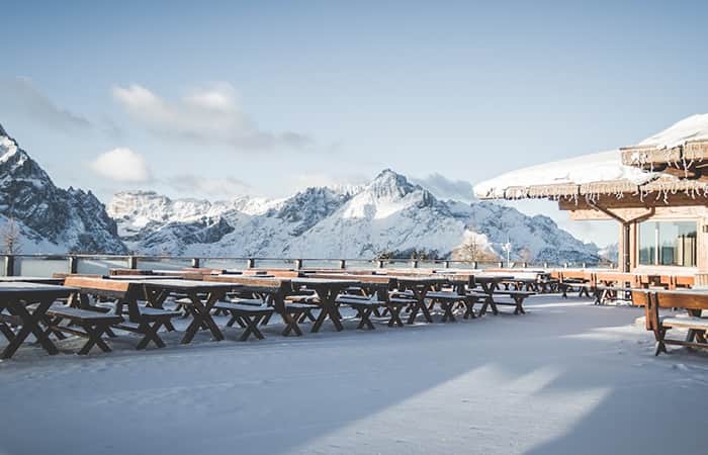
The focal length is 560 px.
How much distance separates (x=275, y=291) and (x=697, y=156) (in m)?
4.48

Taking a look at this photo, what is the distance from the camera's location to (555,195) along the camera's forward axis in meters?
12.9

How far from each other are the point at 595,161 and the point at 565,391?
4346 millimetres

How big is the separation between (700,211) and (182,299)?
13.9m

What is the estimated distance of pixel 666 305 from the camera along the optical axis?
218 inches

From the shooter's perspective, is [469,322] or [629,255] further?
[629,255]

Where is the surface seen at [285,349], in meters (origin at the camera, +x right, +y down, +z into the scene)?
(-0.67, 1.20, 5.54)

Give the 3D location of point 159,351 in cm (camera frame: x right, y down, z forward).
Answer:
(-182, 116, 526)

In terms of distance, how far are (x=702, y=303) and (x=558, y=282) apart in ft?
34.4

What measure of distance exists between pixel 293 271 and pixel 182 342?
3.74m

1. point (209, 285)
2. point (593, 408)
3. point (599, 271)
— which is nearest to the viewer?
point (593, 408)

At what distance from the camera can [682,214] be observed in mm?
15750

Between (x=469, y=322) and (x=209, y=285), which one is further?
(x=469, y=322)

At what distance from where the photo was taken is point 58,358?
188 inches

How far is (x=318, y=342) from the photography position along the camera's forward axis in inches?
240

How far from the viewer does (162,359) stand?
4.84 m

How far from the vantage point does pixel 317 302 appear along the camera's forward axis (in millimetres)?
8578

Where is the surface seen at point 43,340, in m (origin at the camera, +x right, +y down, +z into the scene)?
(-2.71, 0.99, 4.91)

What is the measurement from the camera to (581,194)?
12.7m

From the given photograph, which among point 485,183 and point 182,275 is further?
point 485,183

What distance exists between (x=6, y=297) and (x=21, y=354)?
2.29 ft

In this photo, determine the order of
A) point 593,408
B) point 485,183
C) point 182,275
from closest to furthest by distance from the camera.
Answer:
1. point 593,408
2. point 182,275
3. point 485,183

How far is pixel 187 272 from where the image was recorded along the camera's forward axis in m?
8.60
